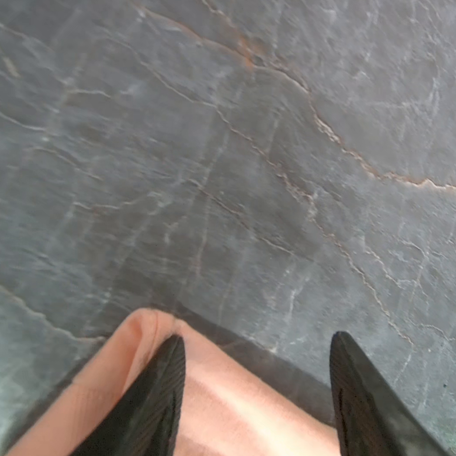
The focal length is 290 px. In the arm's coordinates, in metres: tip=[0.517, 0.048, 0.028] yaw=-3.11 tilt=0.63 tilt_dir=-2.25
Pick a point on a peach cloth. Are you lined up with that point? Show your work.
Peach cloth: pixel (239, 421)
Going straight down, the gripper lands at: (238, 337)
Error right in the picture ~ 0.000 m
Error up in the picture ~ -0.028 m
Picture right, in the arm's axes = (cos(yaw), sin(yaw)) = (cos(-3.11), sin(-3.11)) = (-1.000, -0.032)
Picture up, in the arm's axes = (-sin(yaw), cos(yaw)) = (0.032, -1.000)
Move = error right * picture right + error up * picture up = 0.000 * (-1.000, -0.032) + (-0.028) * (0.032, -1.000) = (-0.001, 0.028) m
Goal = tip + move = (0.517, 0.048) + (-0.001, 0.028) = (0.516, 0.076) m
Length of the move = sqrt((-0.001)**2 + 0.028**2) = 0.028 m
Lined up (within 0.02 m)? 0.028 >= 0.02, so no
